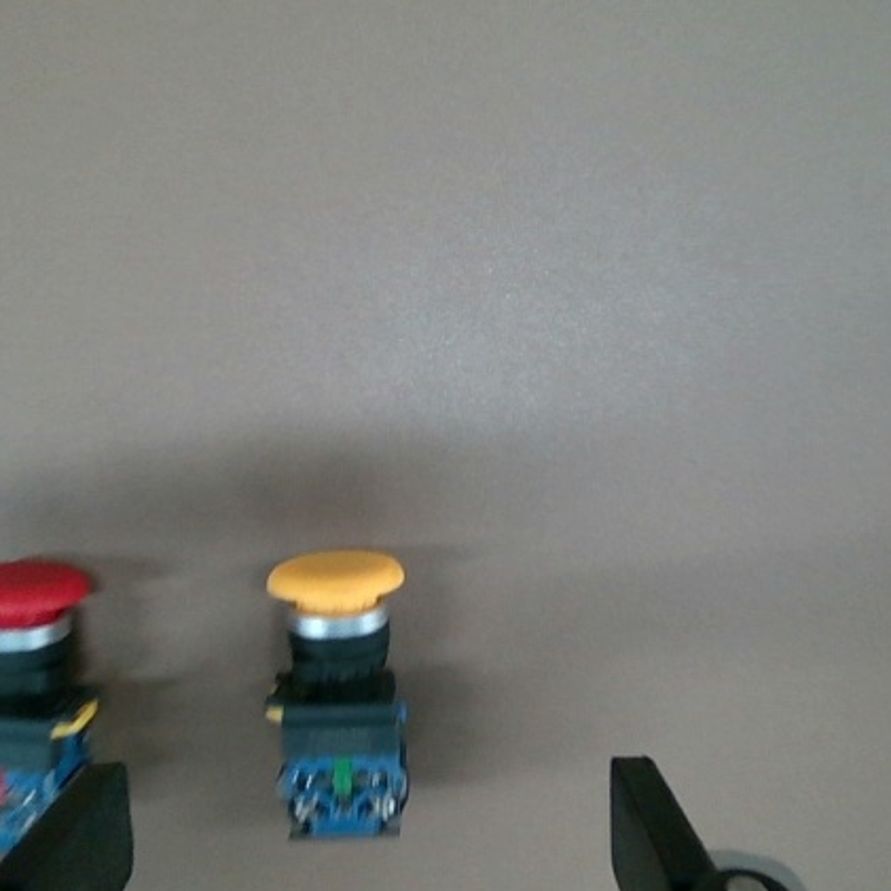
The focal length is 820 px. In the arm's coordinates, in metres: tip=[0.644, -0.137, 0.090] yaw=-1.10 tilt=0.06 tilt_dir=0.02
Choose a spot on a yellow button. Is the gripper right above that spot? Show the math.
Yellow button: pixel (326, 585)
Where the gripper would land: (378, 665)
Error right in the image ~ -0.014 m
Error up in the image ~ 0.025 m
Image right, in the arm's axes = (cos(yaw), sin(yaw)) = (cos(-1.10), sin(-1.10)) = (0.454, -0.891)
Image up, in the arm's axes = (-sin(yaw), cos(yaw)) = (0.891, 0.454)
Move = error right * image right + error up * image up = -0.014 * (0.454, -0.891) + 0.025 * (0.891, 0.454) = (0.016, 0.024) m
Goal = tip + move = (0.644, -0.137) + (0.016, 0.024) = (0.660, -0.113) m
Distance to move = sqrt(0.016**2 + 0.024**2) = 0.029 m
Lined up (within 0.02 m)? 0.029 >= 0.02, so no
